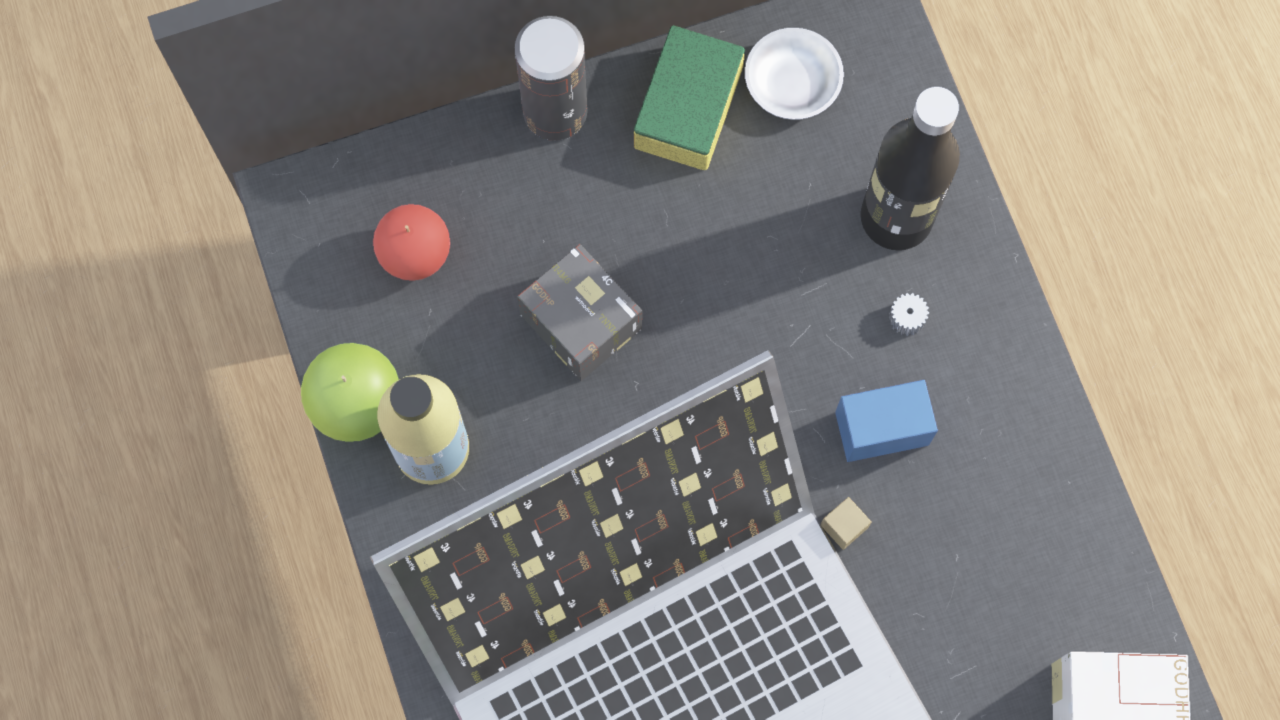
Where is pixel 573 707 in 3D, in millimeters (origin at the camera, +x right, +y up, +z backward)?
(-50, -263, -1573)

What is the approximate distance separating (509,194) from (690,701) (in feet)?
1.435

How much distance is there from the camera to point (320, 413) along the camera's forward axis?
5.201 ft

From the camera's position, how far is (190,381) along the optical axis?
2.285 metres

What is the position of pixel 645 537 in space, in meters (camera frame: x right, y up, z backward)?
(0.004, -0.132, -1.541)

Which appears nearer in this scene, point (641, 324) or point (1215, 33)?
point (641, 324)

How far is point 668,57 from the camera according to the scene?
168.4 cm

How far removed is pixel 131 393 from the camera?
2281 millimetres

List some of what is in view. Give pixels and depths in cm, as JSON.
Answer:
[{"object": "bottle", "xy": [423, 429], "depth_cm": 150.5}]

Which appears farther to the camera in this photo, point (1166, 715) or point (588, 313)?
point (588, 313)

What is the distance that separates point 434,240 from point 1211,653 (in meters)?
1.044

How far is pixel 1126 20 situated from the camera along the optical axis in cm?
240.4

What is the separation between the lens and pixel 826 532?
1.622 m

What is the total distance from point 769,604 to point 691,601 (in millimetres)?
60

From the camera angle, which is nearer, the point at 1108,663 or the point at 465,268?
the point at 1108,663

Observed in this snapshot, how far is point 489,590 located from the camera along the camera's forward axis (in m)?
1.502

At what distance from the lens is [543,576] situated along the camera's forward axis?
151.9cm

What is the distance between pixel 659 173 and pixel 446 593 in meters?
0.417
